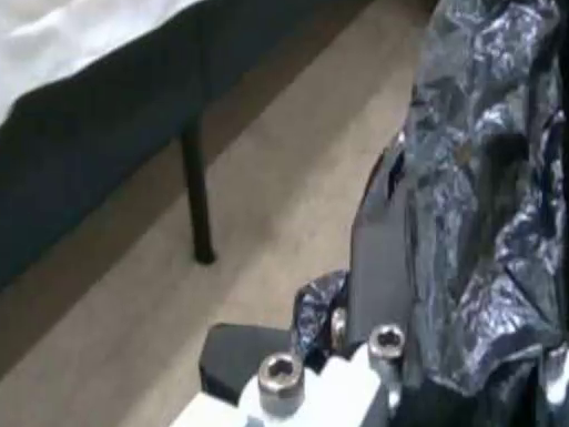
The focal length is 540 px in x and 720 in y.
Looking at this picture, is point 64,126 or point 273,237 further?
point 273,237

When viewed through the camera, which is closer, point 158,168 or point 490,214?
point 490,214

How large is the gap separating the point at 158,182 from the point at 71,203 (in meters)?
0.373

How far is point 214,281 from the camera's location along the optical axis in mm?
763

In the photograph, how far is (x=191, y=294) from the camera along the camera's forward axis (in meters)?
0.750

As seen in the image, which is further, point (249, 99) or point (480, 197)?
point (249, 99)

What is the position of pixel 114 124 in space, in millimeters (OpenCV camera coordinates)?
(-154, -62, 539)

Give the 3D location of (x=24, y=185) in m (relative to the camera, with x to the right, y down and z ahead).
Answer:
(-0.203, -0.017, 0.474)

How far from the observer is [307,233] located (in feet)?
2.681

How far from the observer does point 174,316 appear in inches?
28.63

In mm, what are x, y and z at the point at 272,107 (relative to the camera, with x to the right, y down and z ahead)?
(-18, -148, 1023)

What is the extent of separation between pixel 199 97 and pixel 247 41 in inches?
3.70

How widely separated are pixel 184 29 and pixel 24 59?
212mm

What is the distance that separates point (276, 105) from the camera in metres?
1.024

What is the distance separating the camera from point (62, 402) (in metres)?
0.658

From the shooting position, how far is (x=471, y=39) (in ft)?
0.400

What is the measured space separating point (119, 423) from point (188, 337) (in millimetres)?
109

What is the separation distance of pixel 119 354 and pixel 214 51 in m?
0.295

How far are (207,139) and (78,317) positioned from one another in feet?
1.078

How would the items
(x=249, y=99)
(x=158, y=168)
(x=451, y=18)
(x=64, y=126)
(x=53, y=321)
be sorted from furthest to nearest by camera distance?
(x=249, y=99) → (x=158, y=168) → (x=53, y=321) → (x=64, y=126) → (x=451, y=18)

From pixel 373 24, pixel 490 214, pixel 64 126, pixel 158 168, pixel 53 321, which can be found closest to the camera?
pixel 490 214

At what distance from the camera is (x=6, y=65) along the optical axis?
38.2 cm

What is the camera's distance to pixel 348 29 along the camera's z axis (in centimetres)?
121.5
